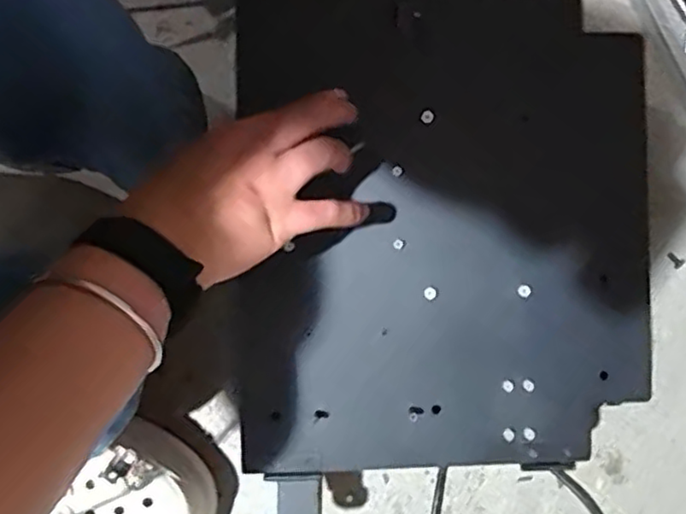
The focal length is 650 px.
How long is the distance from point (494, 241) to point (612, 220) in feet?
0.274

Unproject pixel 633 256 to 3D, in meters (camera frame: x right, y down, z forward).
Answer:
(0.203, 0.000, 0.435)

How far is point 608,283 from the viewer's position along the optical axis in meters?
0.441

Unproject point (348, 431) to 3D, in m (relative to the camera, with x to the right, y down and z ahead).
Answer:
(0.006, 0.120, 0.461)

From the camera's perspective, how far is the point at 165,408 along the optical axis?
566mm

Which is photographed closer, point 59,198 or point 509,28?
point 509,28

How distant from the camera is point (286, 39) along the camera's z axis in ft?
1.478

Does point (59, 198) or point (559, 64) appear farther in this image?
point (59, 198)

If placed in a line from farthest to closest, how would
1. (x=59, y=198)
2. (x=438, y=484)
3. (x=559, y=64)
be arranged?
(x=59, y=198)
(x=438, y=484)
(x=559, y=64)

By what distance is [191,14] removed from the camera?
0.626 m

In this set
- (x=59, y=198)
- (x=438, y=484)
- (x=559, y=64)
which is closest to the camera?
(x=559, y=64)

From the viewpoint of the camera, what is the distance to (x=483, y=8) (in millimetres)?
443

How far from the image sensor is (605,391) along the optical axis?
1.490 ft

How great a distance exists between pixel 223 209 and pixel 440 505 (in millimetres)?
326

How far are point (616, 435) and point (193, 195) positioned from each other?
40.2 centimetres

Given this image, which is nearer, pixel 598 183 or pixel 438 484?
pixel 598 183

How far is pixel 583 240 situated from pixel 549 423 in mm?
131

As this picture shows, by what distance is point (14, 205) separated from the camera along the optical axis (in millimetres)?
615

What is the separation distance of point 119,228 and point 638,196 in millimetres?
331

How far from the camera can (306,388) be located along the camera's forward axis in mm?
462

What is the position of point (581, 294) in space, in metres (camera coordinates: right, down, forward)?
(0.168, 0.026, 0.444)

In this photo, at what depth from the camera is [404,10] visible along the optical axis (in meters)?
0.439

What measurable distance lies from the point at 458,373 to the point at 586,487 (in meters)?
0.179
